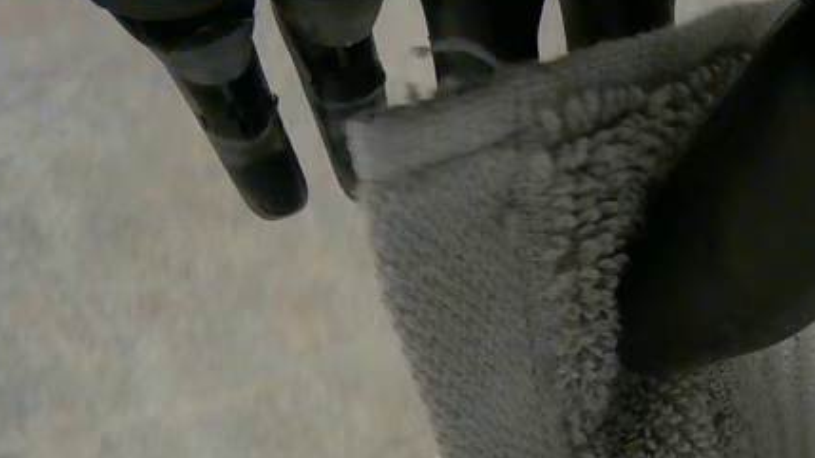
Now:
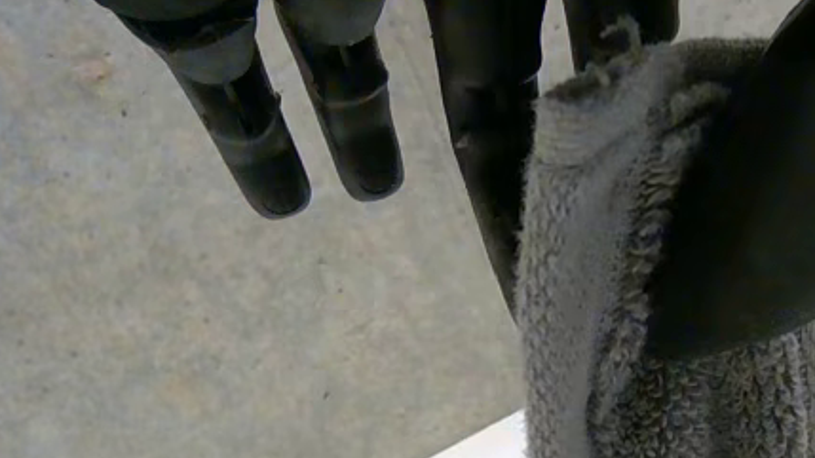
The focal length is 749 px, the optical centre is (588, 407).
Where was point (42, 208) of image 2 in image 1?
[167, 113]
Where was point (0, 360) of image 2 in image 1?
[115, 272]
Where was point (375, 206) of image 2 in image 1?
hidden
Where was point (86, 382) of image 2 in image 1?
[197, 303]
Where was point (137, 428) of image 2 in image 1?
[244, 356]
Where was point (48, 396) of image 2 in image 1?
[158, 314]
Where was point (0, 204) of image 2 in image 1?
[126, 106]
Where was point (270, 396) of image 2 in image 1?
[381, 334]
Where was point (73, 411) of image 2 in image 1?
[181, 332]
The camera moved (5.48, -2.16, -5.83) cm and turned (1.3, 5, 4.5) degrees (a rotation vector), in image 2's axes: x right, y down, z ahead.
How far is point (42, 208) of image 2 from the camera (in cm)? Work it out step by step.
Same point in image 1: (167, 113)
Lens distortion: small
With the camera's turn undone = (167, 113) rotated by (-1.3, -5, -4.5) degrees = (58, 154)
Shift in y = 154 − 208 = -54 px
Pixels from centre = 154 − 407 = -253 px
Depth = (focal length × move down − pixels from centre × move ahead) / shift = (749 × (-2.16) − (-253) × (-5.83)) / (-54) = (-1617.84 − 1474.99) / (-54) = -3092.83 / (-54) = 57.3 cm
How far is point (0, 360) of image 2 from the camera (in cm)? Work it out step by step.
Same point in image 1: (115, 272)
Lens distortion: small
With the camera's turn undone = (115, 272) rotated by (-1.3, -5, -4.5) degrees = (11, 324)
Shift in y = 324 − 360 = -36 px
Pixels from centre = 324 − 407 = -83 px
Depth = (focal length × move down − pixels from centre × move ahead) / shift = (749 × (-2.16) − (-83) × (-5.83)) / (-36) = (-1617.84 − 483.89) / (-36) = -2101.73 / (-36) = 58.4 cm
